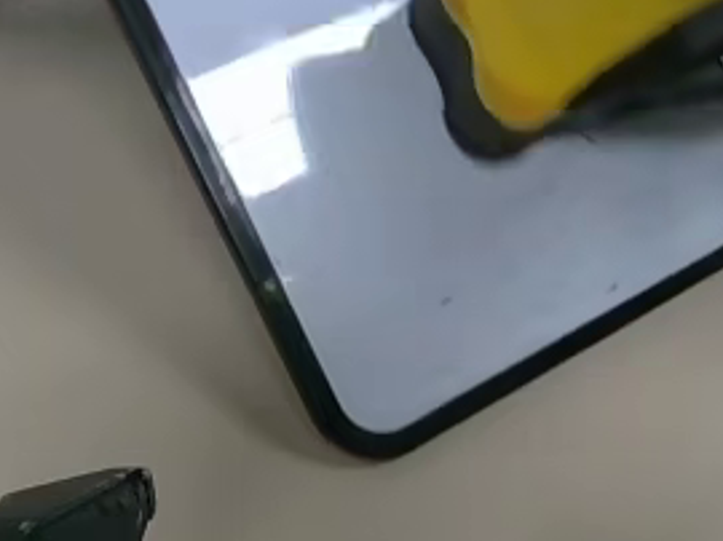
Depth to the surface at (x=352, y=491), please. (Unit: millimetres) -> 179 mm.
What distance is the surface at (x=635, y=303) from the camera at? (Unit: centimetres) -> 20.3 cm.
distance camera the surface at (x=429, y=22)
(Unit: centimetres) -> 18.5 cm.
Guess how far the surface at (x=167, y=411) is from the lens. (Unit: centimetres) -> 17.7 cm.
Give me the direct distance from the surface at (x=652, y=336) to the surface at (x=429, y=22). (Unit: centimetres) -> 7.7 cm.
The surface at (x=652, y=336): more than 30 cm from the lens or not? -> No.
